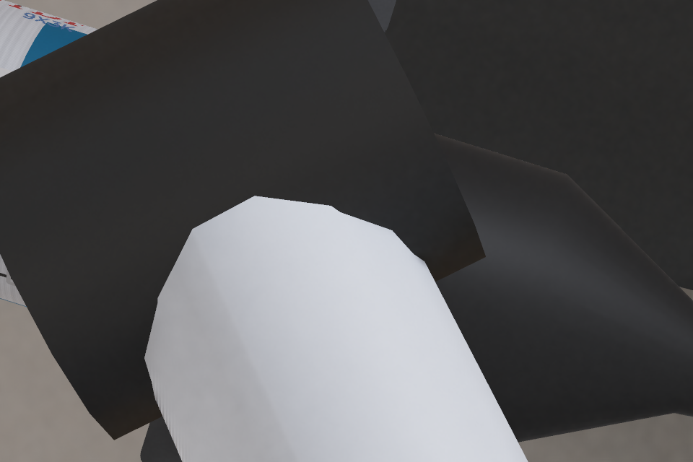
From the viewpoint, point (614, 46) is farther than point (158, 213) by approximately 84.2cm.
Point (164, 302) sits 40.9cm from the camera.
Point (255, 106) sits 40.9cm from the camera.
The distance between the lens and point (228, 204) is 40.8cm.
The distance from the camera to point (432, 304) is 41.0cm.
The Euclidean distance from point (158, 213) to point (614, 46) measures 86.6cm.
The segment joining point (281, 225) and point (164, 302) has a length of 2.5cm.
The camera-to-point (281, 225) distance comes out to 40.6cm.
